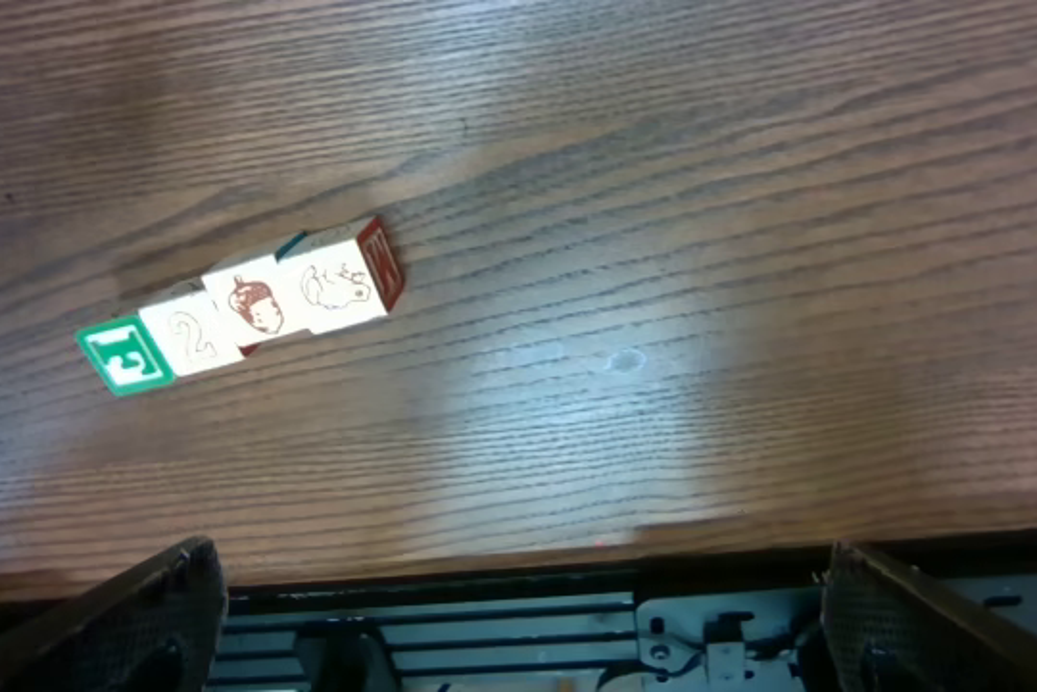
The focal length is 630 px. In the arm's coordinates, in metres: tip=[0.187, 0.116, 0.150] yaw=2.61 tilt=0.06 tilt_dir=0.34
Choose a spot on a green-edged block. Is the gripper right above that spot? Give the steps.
Green-edged block: at (118, 346)
Going straight down, the gripper lands at: (539, 244)
Gap right in the image ~ -0.158 m
Gap up in the image ~ -0.035 m
Image right, in the arm's axes = (cos(yaw), sin(yaw)) = (cos(2.61), sin(2.61)) = (-0.862, 0.507)
Image up, in the arm's axes = (-sin(yaw), cos(yaw)) = (-0.507, -0.862)
Move = gap right * image right + gap up * image up = -0.158 * (-0.862, 0.507) + (-0.035) * (-0.507, -0.862) = (0.154, -0.050) m
Goal = tip + move = (0.187, 0.116) + (0.154, -0.050) = (0.341, 0.066) m
Length of the move = sqrt(0.154**2 + (-0.050)**2) = 0.162 m
Lined up (within 0.02 m)? 0.162 >= 0.02, so no
